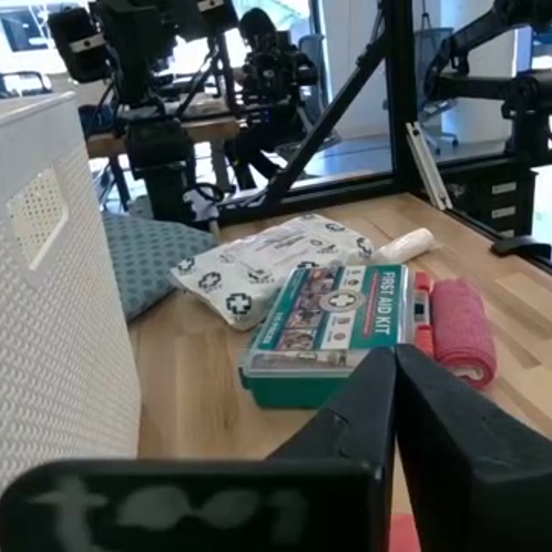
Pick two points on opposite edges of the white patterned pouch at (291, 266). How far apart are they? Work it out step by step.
Actual size ≈ 18.6 cm
Opposite edges: (202, 299), (367, 239)
Apparent size = √((367 − 202)² + (299 − 239)²) = 176 px
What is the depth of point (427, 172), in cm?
74.3
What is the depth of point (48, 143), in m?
0.20
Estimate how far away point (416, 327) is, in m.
0.36
